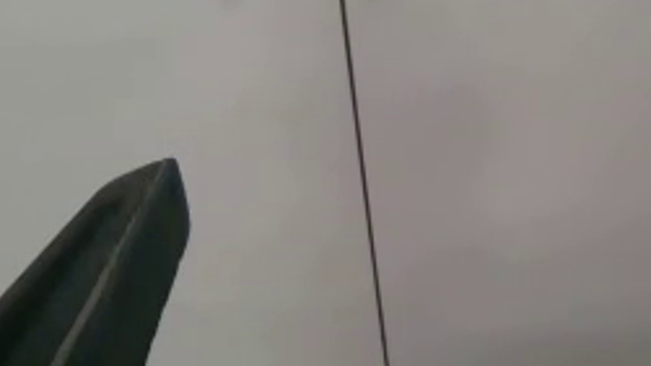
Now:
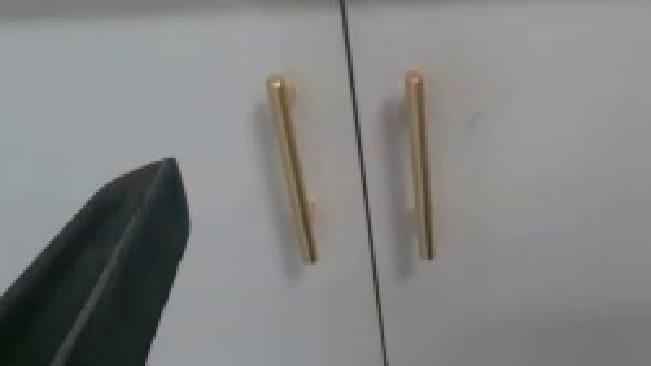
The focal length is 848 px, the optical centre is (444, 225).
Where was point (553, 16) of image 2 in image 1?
out of view
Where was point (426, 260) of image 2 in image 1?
out of view
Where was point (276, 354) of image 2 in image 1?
[215, 109]
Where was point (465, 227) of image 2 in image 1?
out of view
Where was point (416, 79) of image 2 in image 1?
out of view
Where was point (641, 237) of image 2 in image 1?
out of view
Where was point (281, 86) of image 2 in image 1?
out of view
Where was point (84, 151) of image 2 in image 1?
out of view
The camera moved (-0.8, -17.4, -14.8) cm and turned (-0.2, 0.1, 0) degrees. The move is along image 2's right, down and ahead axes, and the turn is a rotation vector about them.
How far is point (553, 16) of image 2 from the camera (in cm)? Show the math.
In image 1: out of view, so can't triangulate
Depth ≈ 47.5 cm
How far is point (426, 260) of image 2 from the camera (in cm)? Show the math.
In image 1: out of view, so can't triangulate
Depth ≈ 59.0 cm
